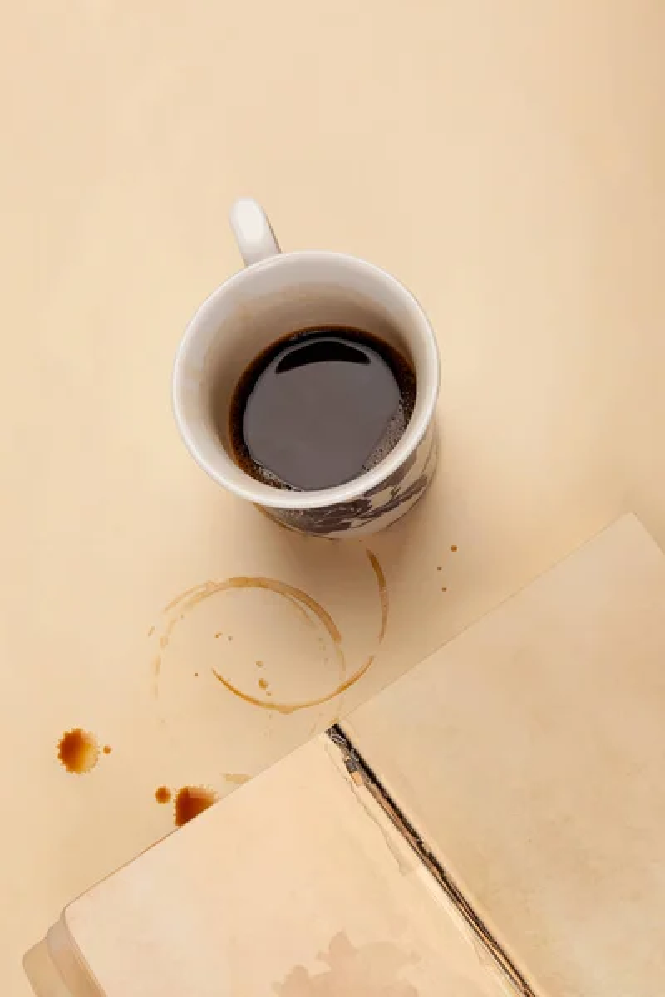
the white coffee cup at x=286, y=313 depth estimate = 18 inches
the cup rim at x=358, y=482 z distance from camera = 17 inches
sensor-to-cup handle at x=253, y=231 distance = 17 inches
